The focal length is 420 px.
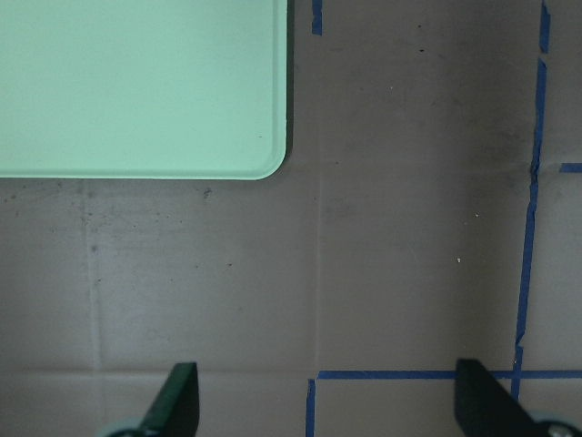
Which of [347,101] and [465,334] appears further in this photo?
[465,334]

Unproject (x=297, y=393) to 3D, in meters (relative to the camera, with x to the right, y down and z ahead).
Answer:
(0.006, 0.200, 0.485)

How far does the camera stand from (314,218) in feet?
1.50

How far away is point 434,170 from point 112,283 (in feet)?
1.22

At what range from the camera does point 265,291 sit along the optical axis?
0.47m

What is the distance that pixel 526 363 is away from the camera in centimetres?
48.2

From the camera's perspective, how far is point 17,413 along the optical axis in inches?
18.98

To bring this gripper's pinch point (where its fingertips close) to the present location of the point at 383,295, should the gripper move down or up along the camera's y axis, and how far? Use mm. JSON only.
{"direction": "down", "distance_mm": 26}

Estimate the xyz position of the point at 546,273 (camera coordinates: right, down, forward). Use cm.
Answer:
(28.3, 6.0, 46.8)

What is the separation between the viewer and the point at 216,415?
48.7cm

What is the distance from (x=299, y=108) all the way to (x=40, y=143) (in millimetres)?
273

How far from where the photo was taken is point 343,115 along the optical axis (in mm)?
442

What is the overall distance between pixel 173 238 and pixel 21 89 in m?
0.22

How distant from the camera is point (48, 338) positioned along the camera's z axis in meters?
0.47

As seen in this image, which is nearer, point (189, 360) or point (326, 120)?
point (326, 120)

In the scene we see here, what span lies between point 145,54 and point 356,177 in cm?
25.0

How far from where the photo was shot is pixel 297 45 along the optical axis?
0.43 meters

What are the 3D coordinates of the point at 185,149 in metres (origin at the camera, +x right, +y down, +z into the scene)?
(-0.112, -0.074, 0.443)

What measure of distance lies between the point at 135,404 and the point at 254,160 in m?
0.31

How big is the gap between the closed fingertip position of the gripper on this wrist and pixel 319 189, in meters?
0.31

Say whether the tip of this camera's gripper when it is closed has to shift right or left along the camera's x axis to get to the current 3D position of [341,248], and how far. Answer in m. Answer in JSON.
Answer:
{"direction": "right", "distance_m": 0.042}

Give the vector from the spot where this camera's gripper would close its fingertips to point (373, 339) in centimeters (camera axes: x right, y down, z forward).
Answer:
(7.9, 7.7, 31.7)

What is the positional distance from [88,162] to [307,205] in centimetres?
23.5

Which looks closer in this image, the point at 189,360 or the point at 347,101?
the point at 347,101

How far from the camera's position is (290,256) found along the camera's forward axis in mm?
462
